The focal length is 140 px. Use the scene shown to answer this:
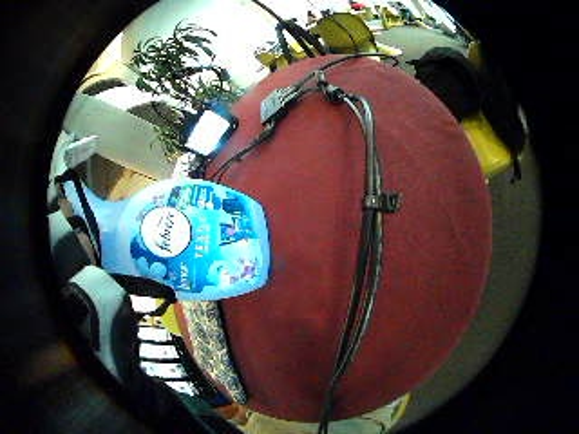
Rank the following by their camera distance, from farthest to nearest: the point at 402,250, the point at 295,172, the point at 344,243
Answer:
the point at 295,172 → the point at 344,243 → the point at 402,250

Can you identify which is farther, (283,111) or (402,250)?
(283,111)

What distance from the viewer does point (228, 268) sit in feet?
0.289

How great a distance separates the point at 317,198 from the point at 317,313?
9.1 centimetres

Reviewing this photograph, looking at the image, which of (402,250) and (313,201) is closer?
(402,250)

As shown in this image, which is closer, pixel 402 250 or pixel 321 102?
pixel 402 250

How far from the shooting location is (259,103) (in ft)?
0.816

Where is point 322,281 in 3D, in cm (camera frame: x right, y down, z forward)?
(2.1, 5.2, 9.0)

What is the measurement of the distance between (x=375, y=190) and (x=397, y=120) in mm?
71

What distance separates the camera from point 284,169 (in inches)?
5.54

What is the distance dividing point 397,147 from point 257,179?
148 mm

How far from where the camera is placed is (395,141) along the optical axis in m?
0.077

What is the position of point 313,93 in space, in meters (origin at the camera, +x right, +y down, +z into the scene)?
(0.027, -0.157, 0.148)

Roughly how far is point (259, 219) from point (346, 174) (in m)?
0.086

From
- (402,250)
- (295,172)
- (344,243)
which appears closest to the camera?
(402,250)

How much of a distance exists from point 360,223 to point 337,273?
3.8 cm

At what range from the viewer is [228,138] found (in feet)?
0.947

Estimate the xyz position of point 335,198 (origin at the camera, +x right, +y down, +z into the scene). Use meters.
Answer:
(0.031, -0.008, 0.100)

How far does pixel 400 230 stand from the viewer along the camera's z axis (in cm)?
6.7

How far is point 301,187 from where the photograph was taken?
0.123 metres

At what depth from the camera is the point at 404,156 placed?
7.2 centimetres

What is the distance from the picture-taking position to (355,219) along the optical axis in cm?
8.7
